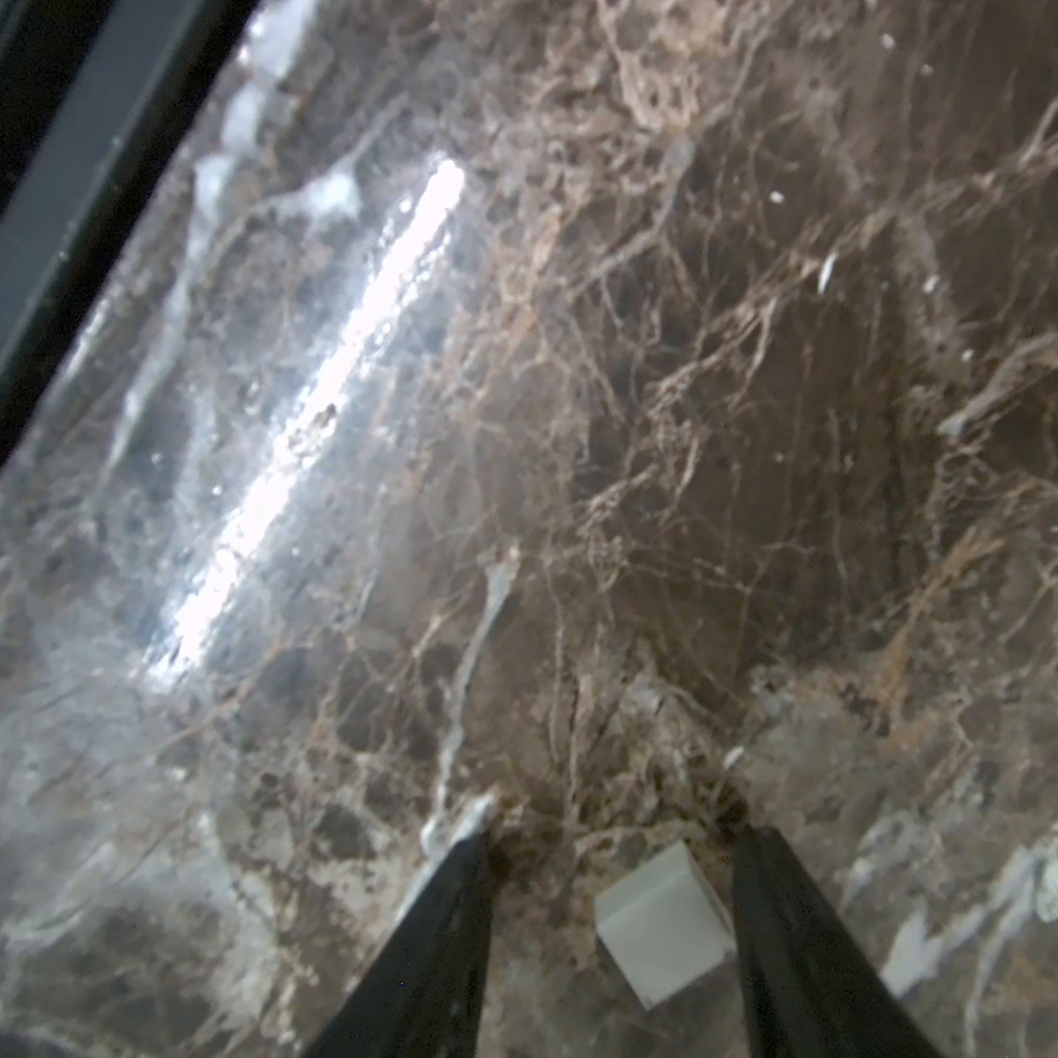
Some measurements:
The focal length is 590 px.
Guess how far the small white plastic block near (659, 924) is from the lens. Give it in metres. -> 0.097 metres
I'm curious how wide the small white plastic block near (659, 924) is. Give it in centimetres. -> 2.0 centimetres
